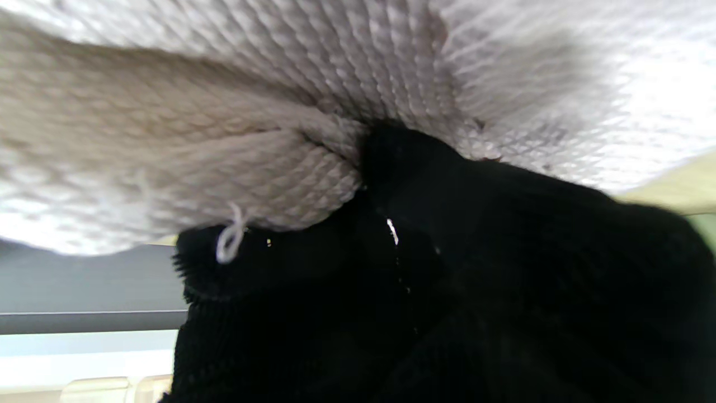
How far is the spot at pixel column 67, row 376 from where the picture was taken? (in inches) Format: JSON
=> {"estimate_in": 15}
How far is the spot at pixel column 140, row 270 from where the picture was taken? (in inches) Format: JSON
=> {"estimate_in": 17}
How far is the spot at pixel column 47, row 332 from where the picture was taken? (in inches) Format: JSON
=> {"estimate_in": 15}
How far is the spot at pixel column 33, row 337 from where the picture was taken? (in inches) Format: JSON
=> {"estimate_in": 15}
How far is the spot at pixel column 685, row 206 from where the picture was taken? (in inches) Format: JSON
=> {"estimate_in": 6}
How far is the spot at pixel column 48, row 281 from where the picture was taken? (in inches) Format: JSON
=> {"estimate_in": 16}
